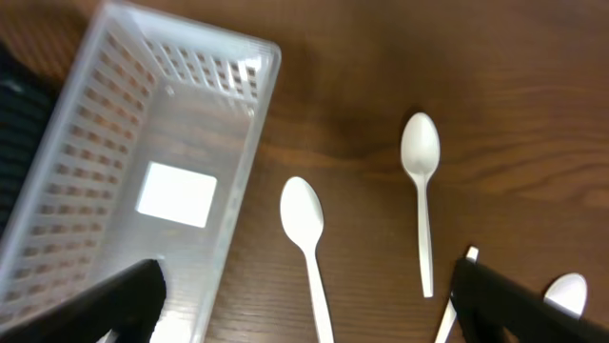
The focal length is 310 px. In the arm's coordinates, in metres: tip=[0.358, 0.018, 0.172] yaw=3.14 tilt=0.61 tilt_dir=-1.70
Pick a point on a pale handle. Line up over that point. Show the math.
Pale handle: at (425, 261)
Where the gripper would land: (283, 244)
Gap right in the picture ~ 0.131 m
Gap up in the picture ~ -0.016 m
Picture right, in the arm's axes = (cos(yaw), sin(yaw)) = (cos(3.14), sin(3.14)) = (-1.000, 0.002)
Picture up, in the arm's axes = (-sin(yaw), cos(yaw)) = (-0.002, -1.000)
Move = gap right * picture right + gap up * picture up = 0.131 * (-1.000, 0.002) + (-0.016) * (-0.002, -1.000) = (-0.131, 0.016) m
New position = tip + move = (0.358, 0.018) + (-0.131, 0.016) = (0.227, 0.034) m
Distance to move = sqrt((-0.131)**2 + 0.016**2) = 0.132 m
Lined up before moving (within 0.02 m)? 0.132 >= 0.02, so no
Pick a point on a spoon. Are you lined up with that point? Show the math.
Spoon: at (420, 136)
Where the gripper would land: (283, 244)
Gap right in the picture ~ 0.124 m
Gap up in the picture ~ 0.098 m
Picture right, in the arm's axes = (cos(yaw), sin(yaw)) = (cos(3.14), sin(3.14)) = (-1.000, 0.002)
Picture up, in the arm's axes = (-sin(yaw), cos(yaw)) = (-0.002, -1.000)
Move = gap right * picture right + gap up * picture up = 0.124 * (-1.000, 0.002) + 0.098 * (-0.002, -1.000) = (-0.124, -0.098) m
New position = tip + move = (0.358, 0.018) + (-0.124, -0.098) = (0.234, -0.080) m
Distance to move = sqrt((-0.124)**2 + (-0.098)**2) = 0.158 m
Lined up (within 0.02 m)? 0.158 >= 0.02, so no
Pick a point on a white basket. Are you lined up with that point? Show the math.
White basket: at (164, 105)
Where the gripper would land: (283, 244)
Gap right in the picture ~ -0.112 m
Gap up in the picture ~ 0.125 m
Picture right, in the arm's axes = (cos(yaw), sin(yaw)) = (cos(3.14), sin(3.14)) = (-1.000, 0.002)
Picture up, in the arm's axes = (-sin(yaw), cos(yaw)) = (-0.002, -1.000)
Move = gap right * picture right + gap up * picture up = -0.112 * (-1.000, 0.002) + 0.125 * (-0.002, -1.000) = (0.112, -0.125) m
New position = tip + move = (0.358, 0.018) + (0.112, -0.125) = (0.470, -0.107) m
Distance to move = sqrt(0.112**2 + (-0.125)**2) = 0.168 m
Lined up (within 0.02 m)? 0.168 >= 0.02, so no
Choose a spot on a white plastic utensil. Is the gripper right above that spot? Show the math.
White plastic utensil: at (565, 296)
Where the gripper would land: (283, 244)
Gap right in the picture ~ 0.266 m
Gap up in the picture ~ -0.050 m
Picture right, in the arm's axes = (cos(yaw), sin(yaw)) = (cos(3.14), sin(3.14)) = (-1.000, 0.002)
Picture up, in the arm's axes = (-sin(yaw), cos(yaw)) = (-0.002, -1.000)
Move = gap right * picture right + gap up * picture up = 0.266 * (-1.000, 0.002) + (-0.050) * (-0.002, -1.000) = (-0.266, 0.051) m
New position = tip + move = (0.358, 0.018) + (-0.266, 0.051) = (0.092, 0.069) m
Distance to move = sqrt((-0.266)**2 + 0.051**2) = 0.271 m
Lined up (within 0.02 m)? 0.271 >= 0.02, so no
